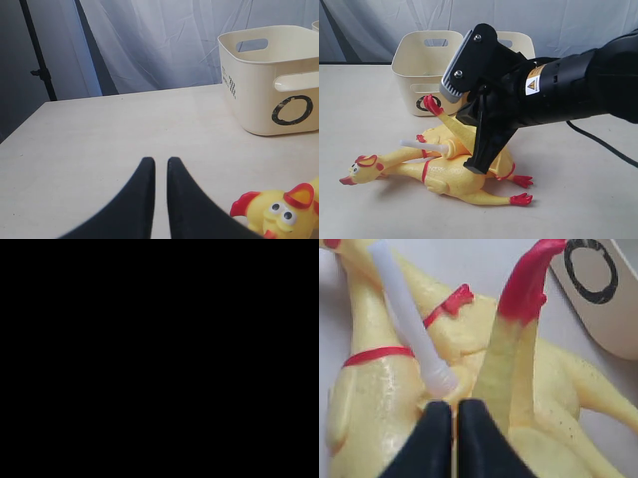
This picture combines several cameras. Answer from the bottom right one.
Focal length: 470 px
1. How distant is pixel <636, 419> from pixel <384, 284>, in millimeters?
The distance is about 201 mm.
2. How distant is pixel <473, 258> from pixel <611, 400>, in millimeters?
The distance is about 178 mm.
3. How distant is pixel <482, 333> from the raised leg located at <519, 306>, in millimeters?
The distance is about 128 mm.
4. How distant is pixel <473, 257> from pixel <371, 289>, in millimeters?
The distance is about 129 mm.
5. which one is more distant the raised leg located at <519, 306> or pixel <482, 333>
Pixel <482, 333>.
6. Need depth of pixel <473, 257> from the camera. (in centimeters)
42.5 cm or so.
